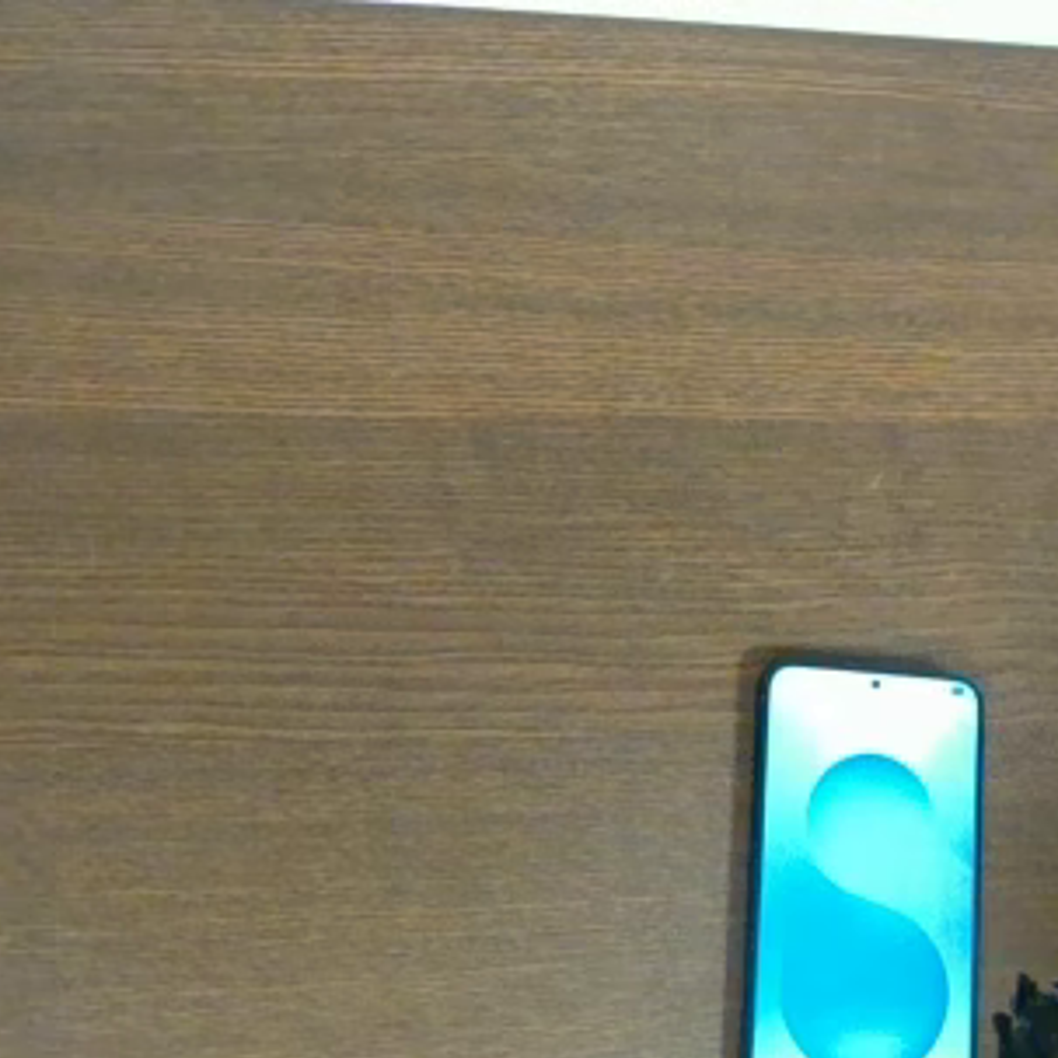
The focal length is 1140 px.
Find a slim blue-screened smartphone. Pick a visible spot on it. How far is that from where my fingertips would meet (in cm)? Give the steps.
Where the fingertips would meet: at (493, 1031), depth ~ 9.5 cm
Slim blue-screened smartphone: at (871, 731), depth ~ 37.0 cm
Forward = object depth - fingertip depth = 37.0 - 9.5 = 27.5 cm
Right of the fingertips ~ 12.1 cm
Down from the fingertips ~ -0.1 cm
Straight-line distance = sqrt(forward**2 + right**2 + down**2) = sqrt(27.5**2 + 12.1**2 + (-0.1)**2) = 30.0 cm
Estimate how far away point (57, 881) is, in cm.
33.9
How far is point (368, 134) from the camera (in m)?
0.386
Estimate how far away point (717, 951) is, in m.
0.363
